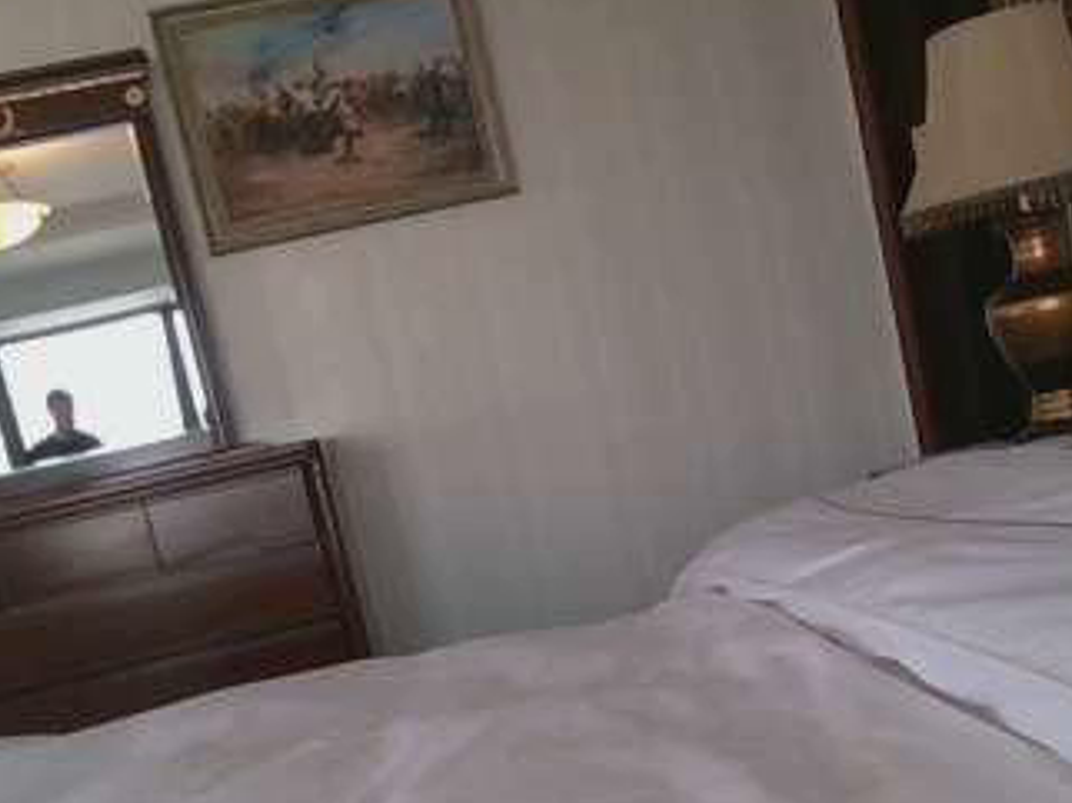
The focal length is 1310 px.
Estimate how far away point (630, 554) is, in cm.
347.2
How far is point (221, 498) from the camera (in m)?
2.842
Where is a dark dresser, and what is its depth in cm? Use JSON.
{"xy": [154, 584], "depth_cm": 283.6}
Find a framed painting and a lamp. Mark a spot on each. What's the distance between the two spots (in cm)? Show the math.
Framed painting: pixel (334, 98), depth: about 323.4 cm
Lamp: pixel (1020, 134), depth: about 210.2 cm
Difference in the image plane: about 142.9 cm
Depth difference = 323.4 - 210.2 = 113.2 cm
Straight-line distance = sqrt(difference in the image plane^2 + depth difference^2) = sqrt(142.9^2 + 113.2^2) = 182.3 cm
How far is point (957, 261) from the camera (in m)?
3.353
